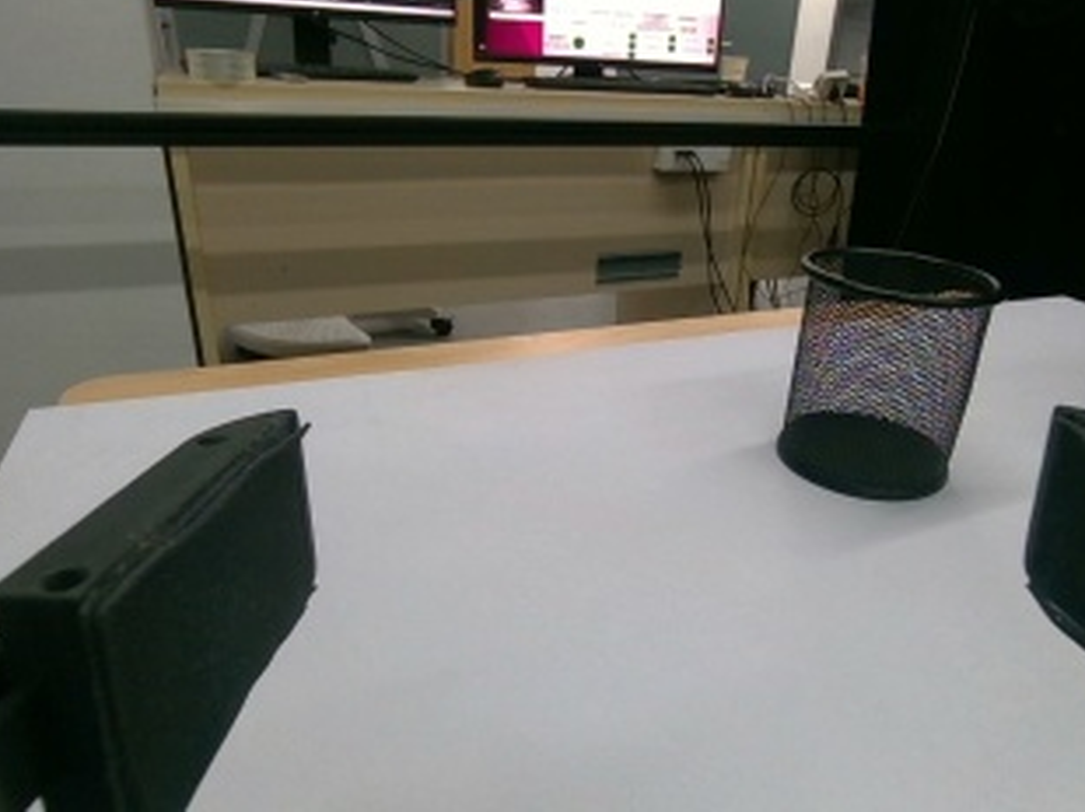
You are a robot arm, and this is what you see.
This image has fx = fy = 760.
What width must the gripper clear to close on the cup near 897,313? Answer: The estimated width of the cup near 897,313 is 3.0 inches.
